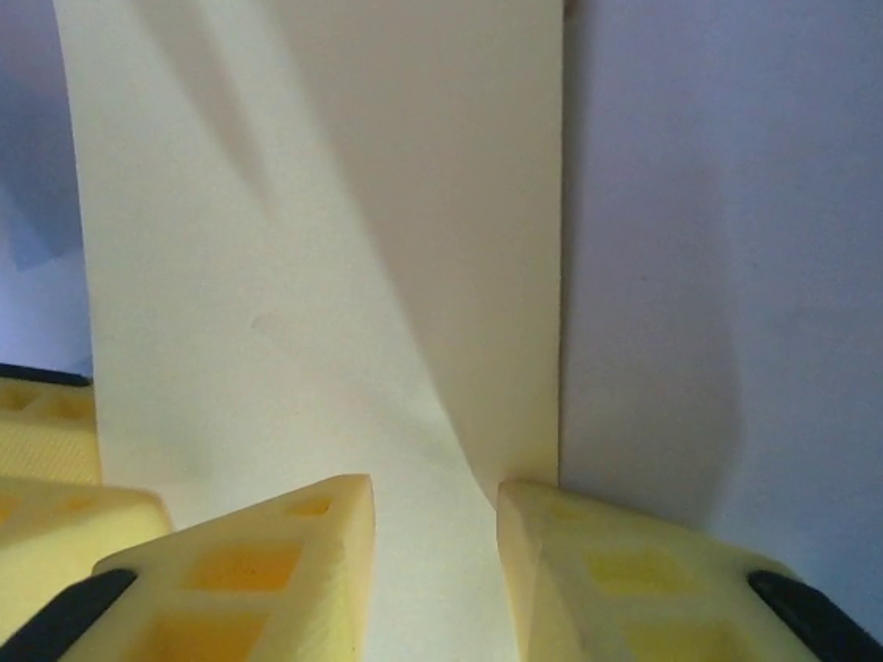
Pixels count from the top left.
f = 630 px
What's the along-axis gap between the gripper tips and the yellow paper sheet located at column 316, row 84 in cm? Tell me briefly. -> It's 1.5 centimeters.
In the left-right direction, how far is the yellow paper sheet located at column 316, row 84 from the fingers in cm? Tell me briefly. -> Roughly 1.7 centimeters to the left.
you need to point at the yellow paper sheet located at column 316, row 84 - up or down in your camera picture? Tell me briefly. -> Shift up, then it points at the yellow paper sheet located at column 316, row 84.
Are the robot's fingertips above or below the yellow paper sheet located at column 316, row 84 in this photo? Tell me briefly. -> The robot's fingertips appear below the yellow paper sheet located at column 316, row 84 in the photo.
